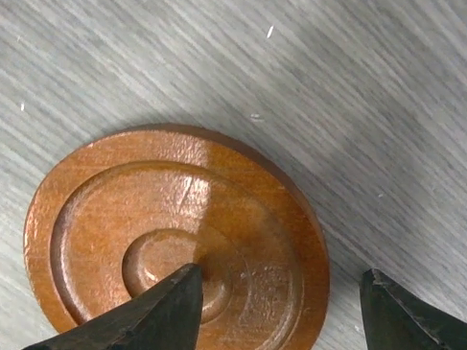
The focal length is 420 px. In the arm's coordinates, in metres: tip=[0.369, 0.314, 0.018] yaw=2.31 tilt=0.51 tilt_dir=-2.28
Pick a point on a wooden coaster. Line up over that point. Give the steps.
Wooden coaster: pixel (165, 198)
Spot straight below the gripper: (280, 276)
Gap right in the picture ≈ -0.037 m
Gap up in the picture ≈ 0.029 m
Picture right, in the arm's axes = (cos(yaw), sin(yaw)) = (cos(2.31), sin(2.31)) = (-0.674, 0.739)
Picture up, in the arm's axes = (-sin(yaw), cos(yaw)) = (-0.739, -0.674)
Move = gap right · picture right + gap up · picture up = -0.037 · (-0.674, 0.739) + 0.029 · (-0.739, -0.674) = (0.004, -0.047) m
Goal = tip + move = (0.369, 0.314) + (0.004, -0.047) = (0.373, 0.267) m
Distance to move = √(0.004² + (-0.047)²) = 0.047 m
Already lined up (within 0.02 m)? 0.047 ≥ 0.02, so no
